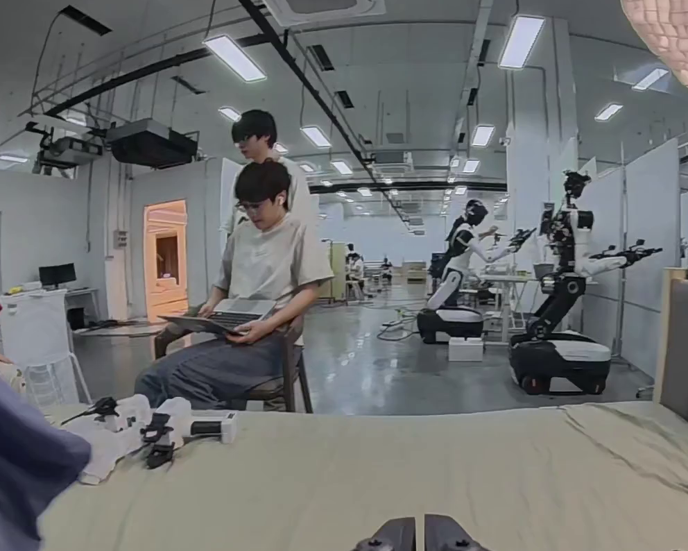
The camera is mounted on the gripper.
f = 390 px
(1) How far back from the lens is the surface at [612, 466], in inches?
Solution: 21.6 inches.
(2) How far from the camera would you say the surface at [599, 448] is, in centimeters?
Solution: 62.9 centimeters.
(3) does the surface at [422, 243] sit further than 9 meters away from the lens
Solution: No.
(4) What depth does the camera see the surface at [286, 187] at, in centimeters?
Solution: 159.9 centimeters.
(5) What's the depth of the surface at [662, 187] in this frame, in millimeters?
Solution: 2088 millimeters.
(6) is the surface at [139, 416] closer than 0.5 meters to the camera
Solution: No.
